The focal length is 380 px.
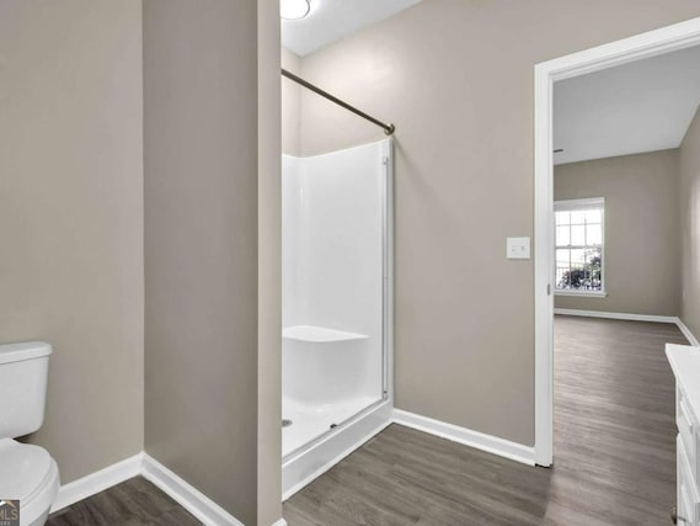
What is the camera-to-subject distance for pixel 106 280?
1684 millimetres

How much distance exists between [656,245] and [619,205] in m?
0.84

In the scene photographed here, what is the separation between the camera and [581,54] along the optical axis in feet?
5.98

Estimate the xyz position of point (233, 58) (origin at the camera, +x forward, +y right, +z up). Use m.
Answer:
(1.38, -0.43, 0.75)

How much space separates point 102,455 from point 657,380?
410 centimetres

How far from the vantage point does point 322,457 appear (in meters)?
1.86

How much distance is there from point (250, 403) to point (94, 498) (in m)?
0.95

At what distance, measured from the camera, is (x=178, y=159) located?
1620 millimetres

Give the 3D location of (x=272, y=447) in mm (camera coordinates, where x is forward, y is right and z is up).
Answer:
(1367, -284, -672)

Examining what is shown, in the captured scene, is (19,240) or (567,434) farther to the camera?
(567,434)

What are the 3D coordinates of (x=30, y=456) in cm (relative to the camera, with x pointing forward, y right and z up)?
(115, -101, -61)

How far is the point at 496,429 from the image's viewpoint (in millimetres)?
2084

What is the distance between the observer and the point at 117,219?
172 cm

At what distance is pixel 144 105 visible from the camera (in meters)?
1.79

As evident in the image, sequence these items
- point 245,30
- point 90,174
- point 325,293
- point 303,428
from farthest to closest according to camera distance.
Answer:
point 325,293 → point 303,428 → point 90,174 → point 245,30

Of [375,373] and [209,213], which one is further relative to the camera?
[375,373]

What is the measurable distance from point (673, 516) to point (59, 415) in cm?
214

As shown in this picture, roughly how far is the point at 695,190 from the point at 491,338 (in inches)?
162

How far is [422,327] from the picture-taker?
7.71 ft

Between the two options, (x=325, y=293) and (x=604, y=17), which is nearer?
(x=604, y=17)

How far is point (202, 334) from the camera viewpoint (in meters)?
1.52

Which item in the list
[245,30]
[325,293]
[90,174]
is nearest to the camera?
[245,30]

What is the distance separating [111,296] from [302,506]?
1255 millimetres
